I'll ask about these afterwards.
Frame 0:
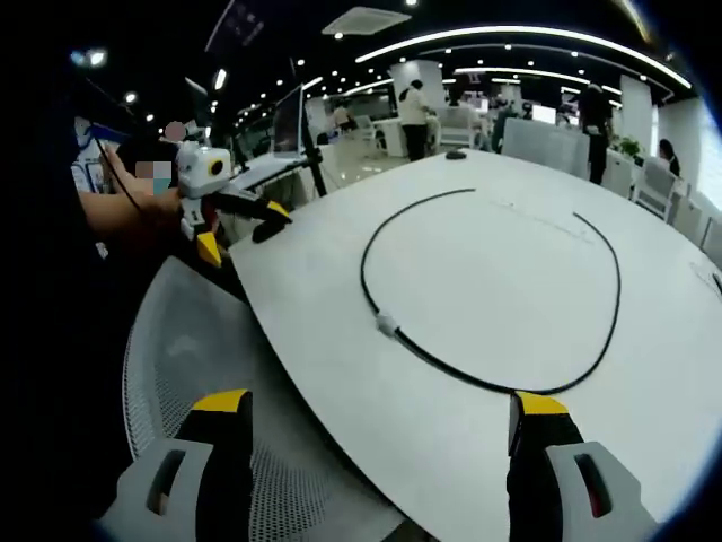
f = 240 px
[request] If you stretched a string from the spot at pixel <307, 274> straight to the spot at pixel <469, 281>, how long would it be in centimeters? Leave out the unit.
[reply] 28.3
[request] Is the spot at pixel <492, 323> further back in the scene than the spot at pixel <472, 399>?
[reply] Yes
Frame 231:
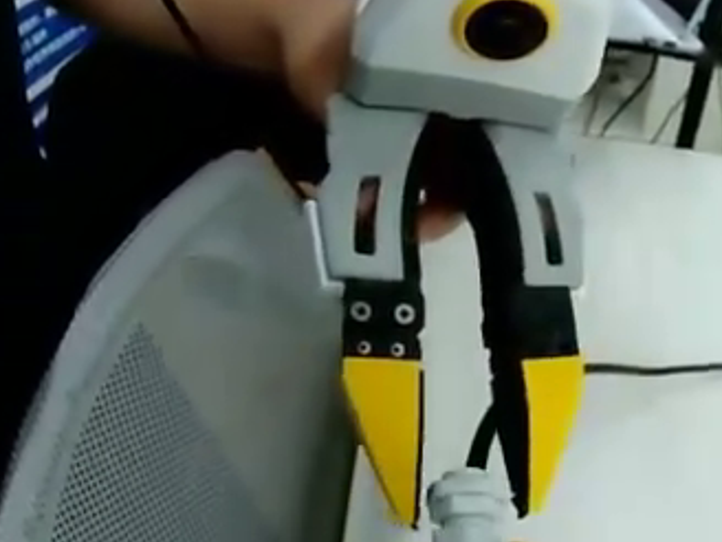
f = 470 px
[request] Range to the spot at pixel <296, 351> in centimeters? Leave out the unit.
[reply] 32.6
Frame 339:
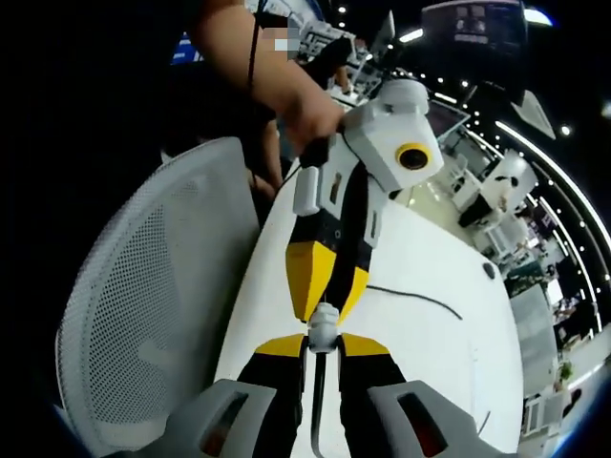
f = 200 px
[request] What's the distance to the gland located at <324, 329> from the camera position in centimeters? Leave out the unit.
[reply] 11.2
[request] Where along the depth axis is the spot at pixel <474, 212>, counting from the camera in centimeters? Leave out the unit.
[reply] 265.0
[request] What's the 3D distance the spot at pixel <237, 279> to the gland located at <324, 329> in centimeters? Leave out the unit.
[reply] 23.2
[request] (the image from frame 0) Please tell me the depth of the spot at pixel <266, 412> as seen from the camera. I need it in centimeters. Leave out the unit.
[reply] 23.7
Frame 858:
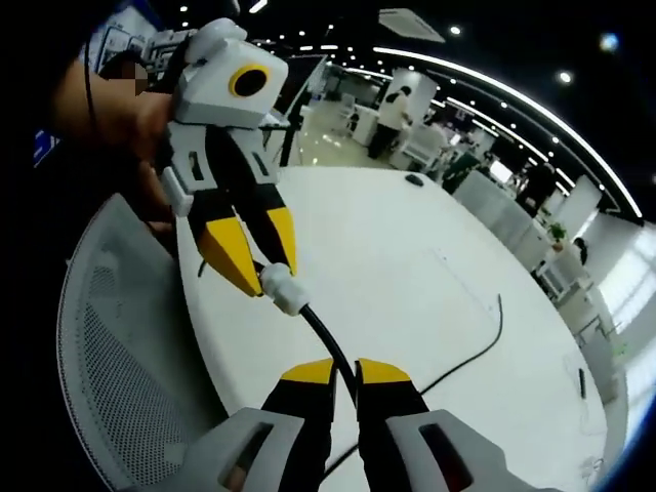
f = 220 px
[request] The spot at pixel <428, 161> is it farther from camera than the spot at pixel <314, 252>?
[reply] Yes
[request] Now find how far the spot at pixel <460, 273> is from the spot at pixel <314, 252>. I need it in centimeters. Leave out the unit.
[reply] 41.5
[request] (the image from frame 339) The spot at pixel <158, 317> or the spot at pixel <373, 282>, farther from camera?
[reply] spot at pixel <373, 282>
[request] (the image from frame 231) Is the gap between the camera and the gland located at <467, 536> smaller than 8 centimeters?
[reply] No
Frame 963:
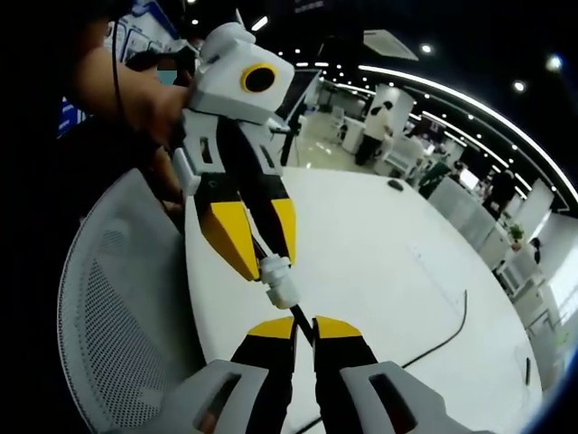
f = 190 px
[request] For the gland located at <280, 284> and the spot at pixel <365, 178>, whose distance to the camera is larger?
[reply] spot at pixel <365, 178>
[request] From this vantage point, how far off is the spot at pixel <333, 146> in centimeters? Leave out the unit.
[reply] 399.1
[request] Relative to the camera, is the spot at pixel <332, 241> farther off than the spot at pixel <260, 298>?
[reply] Yes
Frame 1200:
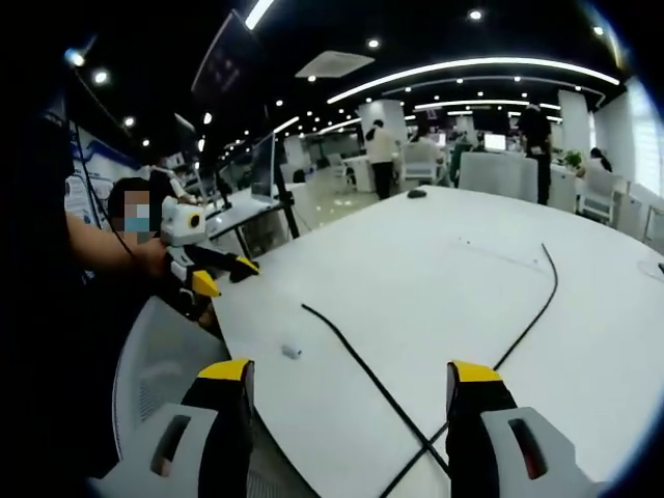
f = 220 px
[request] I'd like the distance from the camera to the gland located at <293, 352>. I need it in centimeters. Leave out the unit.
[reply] 32.7
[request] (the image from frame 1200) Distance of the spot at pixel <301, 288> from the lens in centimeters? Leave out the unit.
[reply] 49.4
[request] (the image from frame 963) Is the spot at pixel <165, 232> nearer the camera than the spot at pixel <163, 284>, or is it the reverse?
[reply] spot at pixel <163, 284>
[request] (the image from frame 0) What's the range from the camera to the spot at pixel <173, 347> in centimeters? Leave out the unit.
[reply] 21.7
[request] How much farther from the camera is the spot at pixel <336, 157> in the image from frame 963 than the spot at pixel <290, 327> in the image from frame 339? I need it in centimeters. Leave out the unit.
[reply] 317.0
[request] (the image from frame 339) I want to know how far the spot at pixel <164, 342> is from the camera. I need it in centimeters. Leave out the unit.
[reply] 16.8
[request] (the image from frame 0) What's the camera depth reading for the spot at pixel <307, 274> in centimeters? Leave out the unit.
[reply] 43.3
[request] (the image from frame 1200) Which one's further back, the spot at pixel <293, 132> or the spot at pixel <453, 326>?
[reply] spot at pixel <293, 132>
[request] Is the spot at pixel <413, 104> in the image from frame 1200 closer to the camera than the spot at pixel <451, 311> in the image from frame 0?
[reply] No
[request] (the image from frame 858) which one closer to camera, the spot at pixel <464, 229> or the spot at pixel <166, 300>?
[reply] spot at pixel <166, 300>
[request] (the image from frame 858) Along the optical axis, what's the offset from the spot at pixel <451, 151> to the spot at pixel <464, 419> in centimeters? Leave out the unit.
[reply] -278.3
